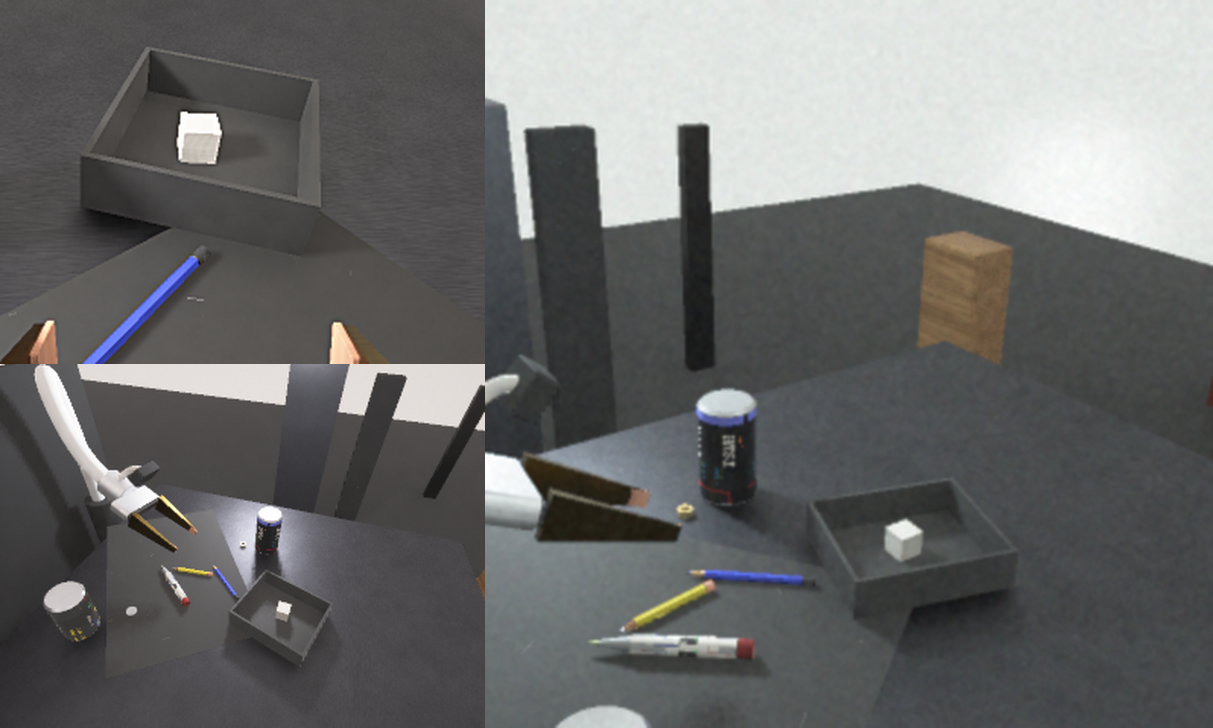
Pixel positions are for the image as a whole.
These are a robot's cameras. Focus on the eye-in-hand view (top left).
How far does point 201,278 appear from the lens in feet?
1.060

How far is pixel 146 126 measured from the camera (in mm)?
439

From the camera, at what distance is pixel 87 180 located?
337 mm

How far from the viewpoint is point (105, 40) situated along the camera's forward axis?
56.5 centimetres

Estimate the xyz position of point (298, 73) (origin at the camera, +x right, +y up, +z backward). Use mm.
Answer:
(57, 116, -582)

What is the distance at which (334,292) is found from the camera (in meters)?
0.337

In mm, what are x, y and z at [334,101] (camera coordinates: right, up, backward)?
(88, 79, -543)

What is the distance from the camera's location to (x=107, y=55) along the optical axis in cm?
53.9

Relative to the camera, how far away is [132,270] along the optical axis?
1.036ft

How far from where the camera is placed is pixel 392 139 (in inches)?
19.84

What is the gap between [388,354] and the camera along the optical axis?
0.309 m

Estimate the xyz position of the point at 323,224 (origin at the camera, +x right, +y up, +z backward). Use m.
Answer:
(0.056, -0.030, -0.388)
